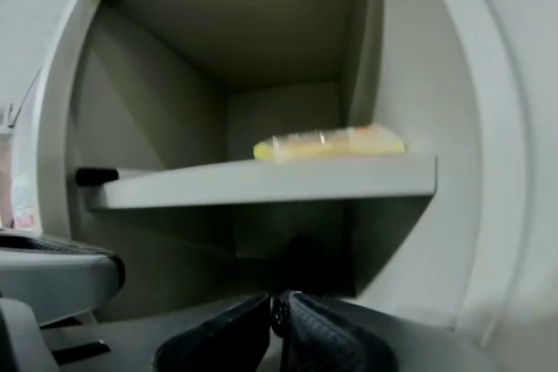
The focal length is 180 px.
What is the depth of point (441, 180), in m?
0.077
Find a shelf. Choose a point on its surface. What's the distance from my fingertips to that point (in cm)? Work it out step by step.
Where the fingertips would meet: pixel (268, 289), depth ≈ 10.7 cm
Shelf: pixel (267, 184), depth ≈ 9.9 cm
Ahead = object depth − fingertip depth = 9.9 − 10.7 = -0.8 cm
Right of the fingertips ≈ 0.0 cm
Down from the fingertips ≈ -6.3 cm
Straight-line distance = √(ahead² + right² + down²) = √((-0.8)² + 0.0² + (-6.3)²) = 6.4 cm
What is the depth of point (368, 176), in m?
0.088
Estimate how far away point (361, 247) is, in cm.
25.7
